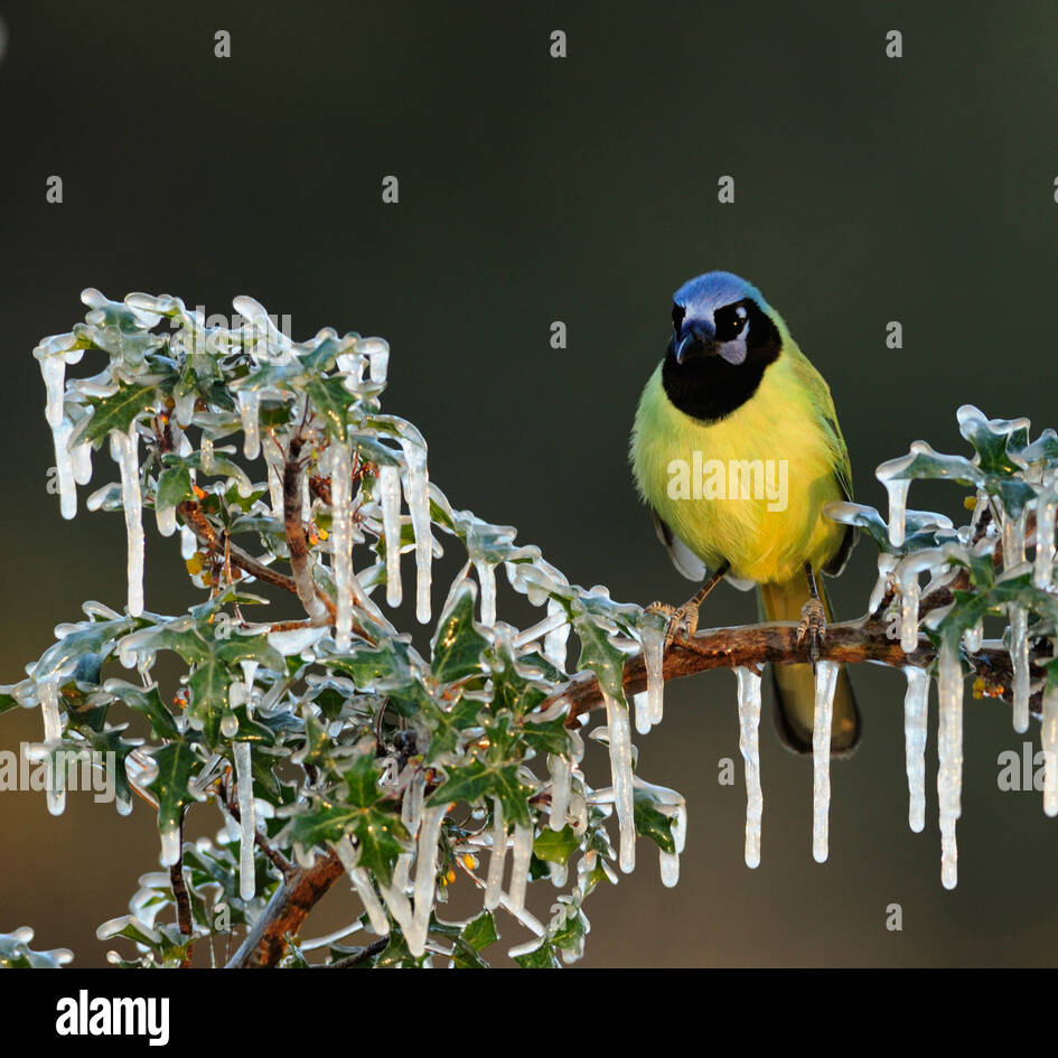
**Question:** Point (188, 414): more than 0.9 metres from the lens or not? (yes/no)
**Answer:** no

**Question:** What's the camera's distance to the perched bird?
**Answer:** 0.816 metres

**Question:** How far from point (643, 680) is the perched bird at pixel (748, 476)?
**Answer:** 0.176 metres

**Question:** What's the distance to point (643, 680) from the camera position?
**Answer:** 0.656 metres

**Question:** Find the distance between point (221, 760) and the camera.
**Answer:** 0.634 metres

